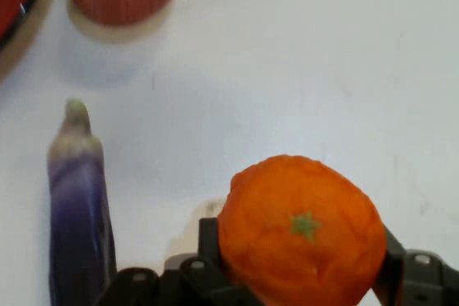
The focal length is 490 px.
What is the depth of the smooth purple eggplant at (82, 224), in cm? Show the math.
True size ≈ 3.4 cm
Edge pixels: (51, 225), (110, 224)
Size in the image = √((110 - 51)² + (225 - 224)²) = 59 px
Distance from the camera = focal length × true size / size in the image = 490 × 3.4 / 59 = 28.2 cm
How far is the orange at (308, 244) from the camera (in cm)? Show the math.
True size ≈ 5.4 cm
Edge pixels: (231, 182), (366, 290)
Size in the image = √((366 - 231)² + (290 - 182)²) = 173 px
Distance from the camera = focal length × true size / size in the image = 490 × 5.4 / 173 = 15.3 cm
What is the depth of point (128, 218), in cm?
29.4
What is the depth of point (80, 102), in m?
0.305
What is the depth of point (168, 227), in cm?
29.3
